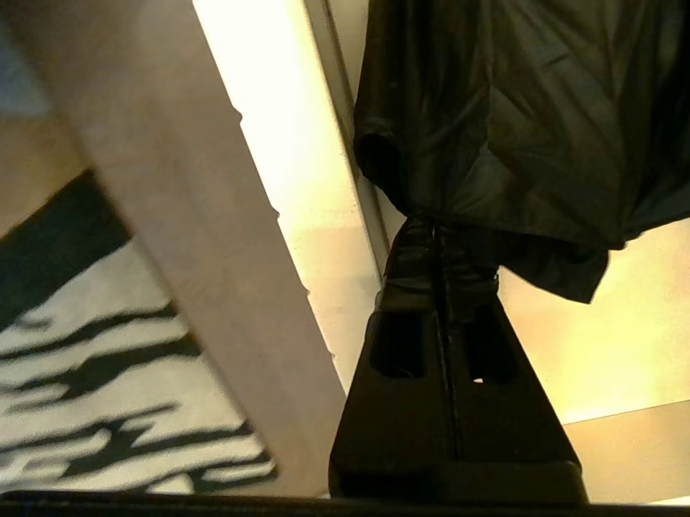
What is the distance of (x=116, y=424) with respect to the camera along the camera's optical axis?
731 millimetres

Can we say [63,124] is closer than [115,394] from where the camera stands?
Yes

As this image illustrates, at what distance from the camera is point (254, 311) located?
629 mm

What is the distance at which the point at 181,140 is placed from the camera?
1.660 ft

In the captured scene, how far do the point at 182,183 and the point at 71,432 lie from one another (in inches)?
18.41

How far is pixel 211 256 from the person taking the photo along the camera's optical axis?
0.583 m

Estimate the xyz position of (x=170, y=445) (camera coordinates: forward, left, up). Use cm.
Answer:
(76.0, 27.6, -29.8)

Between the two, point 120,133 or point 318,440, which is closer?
point 120,133

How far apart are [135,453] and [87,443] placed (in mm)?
71

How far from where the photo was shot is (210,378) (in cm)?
69.0

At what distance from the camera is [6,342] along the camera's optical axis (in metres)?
0.644

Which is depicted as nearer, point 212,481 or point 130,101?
point 130,101

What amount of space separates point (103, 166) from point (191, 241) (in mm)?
121

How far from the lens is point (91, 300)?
2.001 ft

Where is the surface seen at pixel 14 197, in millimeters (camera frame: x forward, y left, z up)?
(536, 361, 67)

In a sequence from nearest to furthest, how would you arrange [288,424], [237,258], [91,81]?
[91,81] < [237,258] < [288,424]

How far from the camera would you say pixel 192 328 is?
64.1cm

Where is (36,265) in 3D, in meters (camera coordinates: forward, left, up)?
(0.582, 0.366, -0.009)

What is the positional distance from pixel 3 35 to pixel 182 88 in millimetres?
158

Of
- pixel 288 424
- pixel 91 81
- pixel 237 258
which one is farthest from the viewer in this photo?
pixel 288 424

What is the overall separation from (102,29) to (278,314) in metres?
0.369

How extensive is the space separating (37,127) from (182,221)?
0.164 meters

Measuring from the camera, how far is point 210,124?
1.630ft
